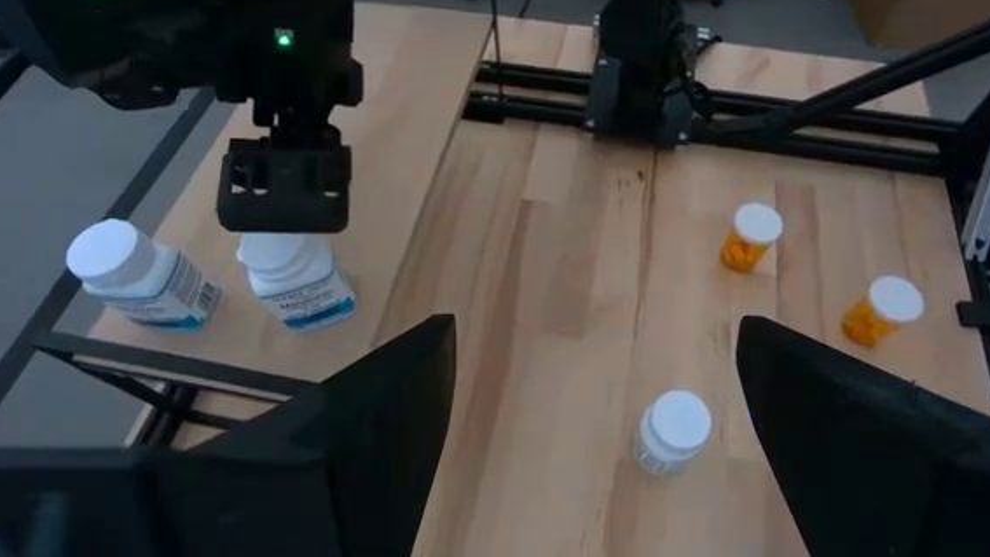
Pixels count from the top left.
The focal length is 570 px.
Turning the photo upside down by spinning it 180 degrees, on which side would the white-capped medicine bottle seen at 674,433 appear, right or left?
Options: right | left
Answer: left
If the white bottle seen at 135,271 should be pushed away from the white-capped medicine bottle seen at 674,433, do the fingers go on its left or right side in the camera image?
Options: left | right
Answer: right
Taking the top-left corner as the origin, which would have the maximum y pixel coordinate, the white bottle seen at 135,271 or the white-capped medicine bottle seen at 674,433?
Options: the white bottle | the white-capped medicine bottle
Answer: the white-capped medicine bottle
